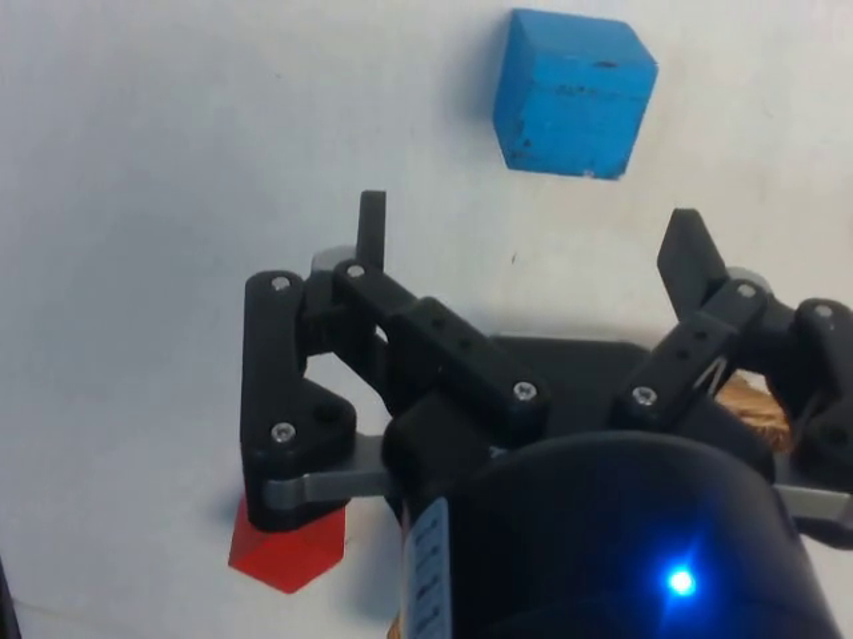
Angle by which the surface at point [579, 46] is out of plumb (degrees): 3
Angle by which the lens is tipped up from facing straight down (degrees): 37
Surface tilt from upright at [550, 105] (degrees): 89
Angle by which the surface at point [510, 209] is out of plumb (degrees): 90
